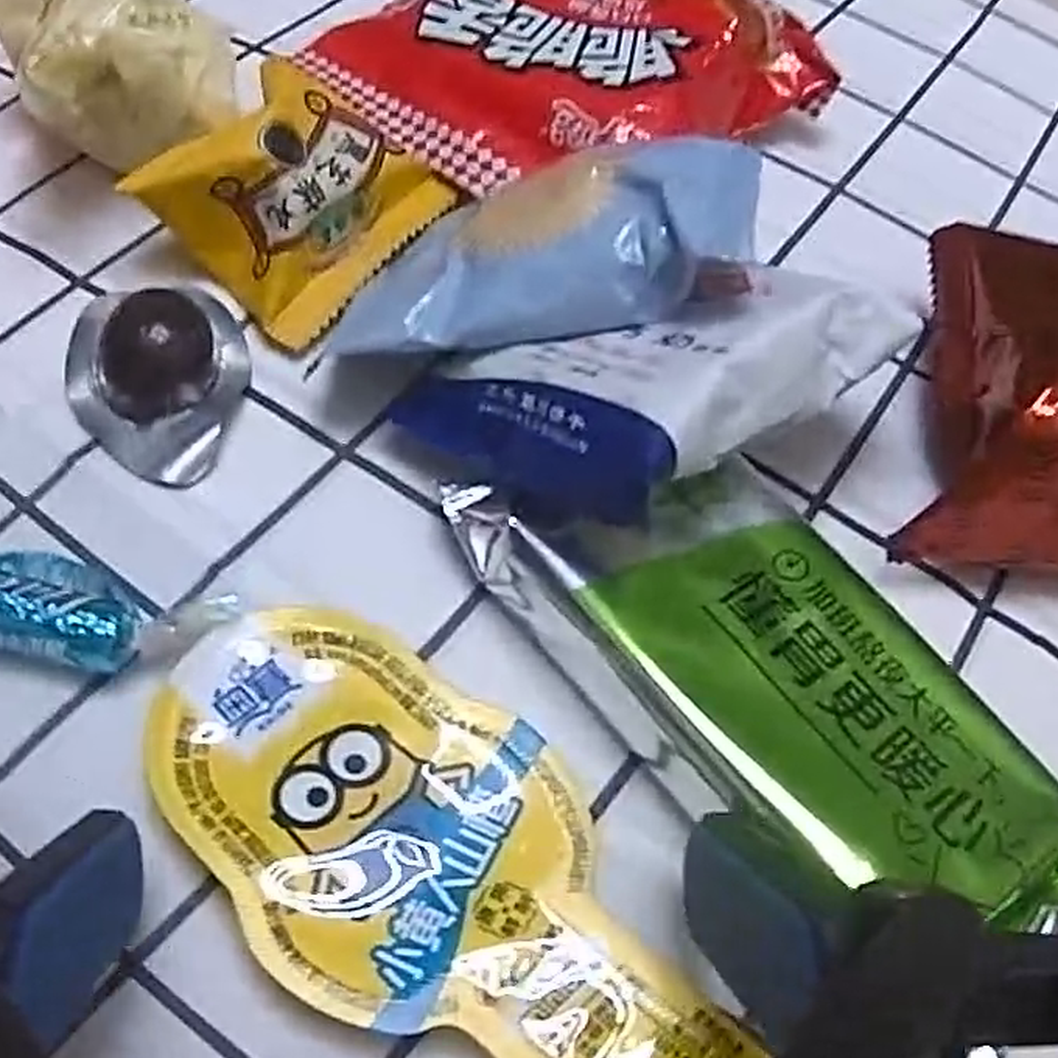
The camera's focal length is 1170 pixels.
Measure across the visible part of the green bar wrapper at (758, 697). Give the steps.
Actual size ≈ 4.6 cm
Edges: (666, 785), (872, 588)
Apparent size = √((872 - 666)² + (785 - 588)²) = 285 px
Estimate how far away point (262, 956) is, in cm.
15.4
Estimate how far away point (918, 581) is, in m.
0.201
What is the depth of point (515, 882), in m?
0.159
